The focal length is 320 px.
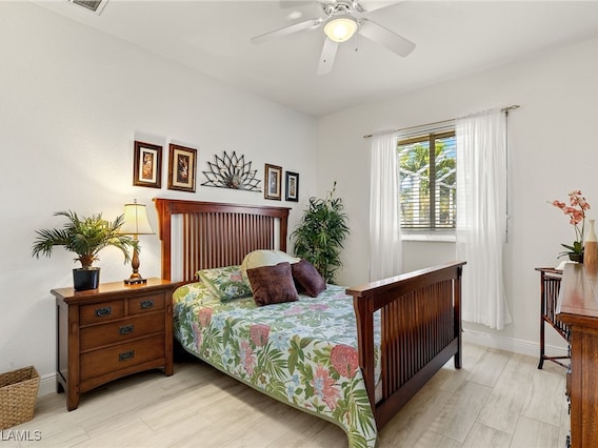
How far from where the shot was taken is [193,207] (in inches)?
121

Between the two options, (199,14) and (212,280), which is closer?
(199,14)

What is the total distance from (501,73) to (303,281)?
9.07ft

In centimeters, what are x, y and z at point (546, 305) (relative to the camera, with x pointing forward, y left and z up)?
(251, -200, -66)

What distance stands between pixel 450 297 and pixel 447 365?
0.61 m

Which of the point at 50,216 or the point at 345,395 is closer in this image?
the point at 345,395

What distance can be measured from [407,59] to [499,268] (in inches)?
83.6

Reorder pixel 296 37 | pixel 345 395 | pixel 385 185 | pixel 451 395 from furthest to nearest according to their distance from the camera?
pixel 385 185 → pixel 296 37 → pixel 451 395 → pixel 345 395

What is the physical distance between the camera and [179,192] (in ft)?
10.1

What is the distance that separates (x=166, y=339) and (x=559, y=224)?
344cm

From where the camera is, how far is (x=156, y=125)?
9.53ft

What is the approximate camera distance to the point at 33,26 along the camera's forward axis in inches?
89.2

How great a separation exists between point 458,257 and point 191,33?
318 cm

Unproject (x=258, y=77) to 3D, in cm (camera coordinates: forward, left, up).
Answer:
(330, 42, 153)

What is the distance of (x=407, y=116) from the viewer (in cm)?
363

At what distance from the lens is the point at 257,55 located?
2.86 m

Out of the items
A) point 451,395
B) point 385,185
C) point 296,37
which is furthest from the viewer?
point 385,185

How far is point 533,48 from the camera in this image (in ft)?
8.94

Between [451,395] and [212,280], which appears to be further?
[212,280]

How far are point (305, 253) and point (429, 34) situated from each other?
106 inches

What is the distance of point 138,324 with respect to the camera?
7.79ft

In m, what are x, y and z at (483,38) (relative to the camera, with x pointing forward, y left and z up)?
(2.56, -1.51, 1.52)

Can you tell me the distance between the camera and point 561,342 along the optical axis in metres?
2.71
